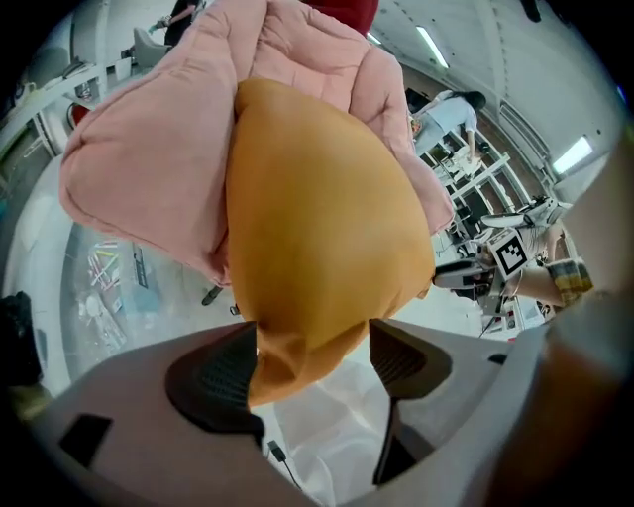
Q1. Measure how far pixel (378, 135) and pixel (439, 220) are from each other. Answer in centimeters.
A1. 30cm

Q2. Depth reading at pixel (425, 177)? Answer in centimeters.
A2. 31cm

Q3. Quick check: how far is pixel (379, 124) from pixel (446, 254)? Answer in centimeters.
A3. 259cm

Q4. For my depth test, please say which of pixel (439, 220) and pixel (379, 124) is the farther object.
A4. pixel (379, 124)

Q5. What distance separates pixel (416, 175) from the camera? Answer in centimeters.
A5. 31cm

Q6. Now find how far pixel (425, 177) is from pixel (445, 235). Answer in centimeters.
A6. 306cm

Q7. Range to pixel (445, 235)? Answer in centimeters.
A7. 237cm

